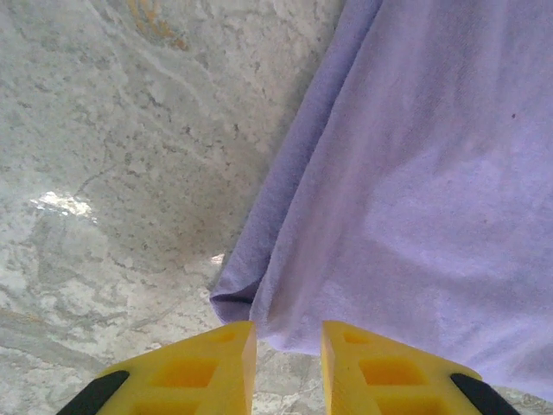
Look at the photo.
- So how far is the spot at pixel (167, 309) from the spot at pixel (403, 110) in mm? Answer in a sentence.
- The estimated distance from the spot at pixel (403, 110) to the spot at pixel (167, 309) is 102 mm.
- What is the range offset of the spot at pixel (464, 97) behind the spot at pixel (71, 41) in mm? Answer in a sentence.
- Seen from the camera, the spot at pixel (464, 97) lies further off than the spot at pixel (71, 41) by about 29 mm.
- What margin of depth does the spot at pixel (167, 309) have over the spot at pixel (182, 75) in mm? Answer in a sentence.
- Compared with the spot at pixel (182, 75), the spot at pixel (167, 309) is farther from the lens by 25 mm.
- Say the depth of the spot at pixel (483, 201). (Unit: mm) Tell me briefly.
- The spot at pixel (483, 201) sits 126 mm from the camera.
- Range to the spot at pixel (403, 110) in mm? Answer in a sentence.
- The spot at pixel (403, 110) is at a depth of 108 mm.
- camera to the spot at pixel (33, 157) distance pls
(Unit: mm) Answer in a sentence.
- The camera sees the spot at pixel (33, 157) at a depth of 86 mm.
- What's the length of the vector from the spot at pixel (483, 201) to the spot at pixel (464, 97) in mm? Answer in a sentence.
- Measured point to point, the spot at pixel (483, 201) and the spot at pixel (464, 97) are 41 mm apart.
